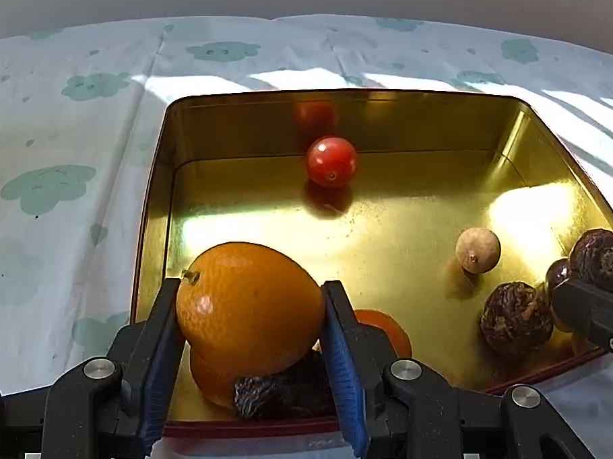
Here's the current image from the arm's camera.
From where this photo was taken, how far away is the red tomato near (333, 156) in m? Reply in plain English.
Answer: The red tomato near (333, 156) lies at roughly 0.228 m from the camera.
How wide does the red tomato near (333, 156) measure in m? Reply in plain English.
Answer: The estimated width of the red tomato near (333, 156) is 0.029 m.
Grasp planning: width of the orange near (250, 308) in m? Reply in plain English.
Answer: To grasp the orange near (250, 308), the gripper must open about 0.034 m.
i need the depth for the dark wrinkled fruit near (516, 320)
Measure in m. Reply in plain English.
Answer: Measured from the camera, the dark wrinkled fruit near (516, 320) is 0.151 m away.
